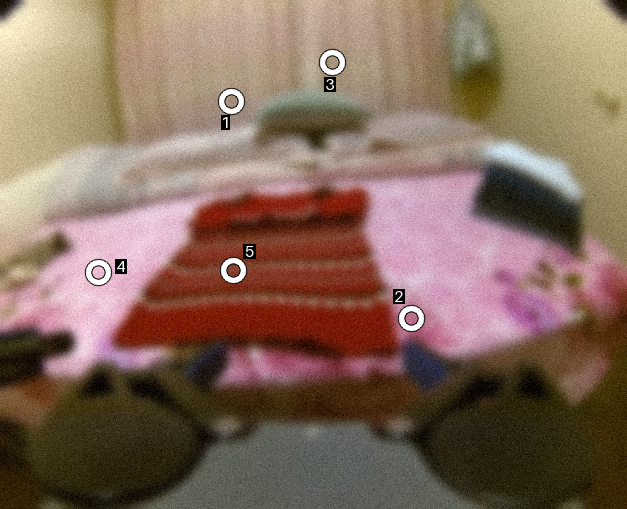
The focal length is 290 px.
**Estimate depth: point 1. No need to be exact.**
70 in.

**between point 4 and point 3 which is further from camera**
Point 3.

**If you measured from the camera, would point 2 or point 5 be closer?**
Point 2.

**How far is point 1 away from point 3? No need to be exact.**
30 in.

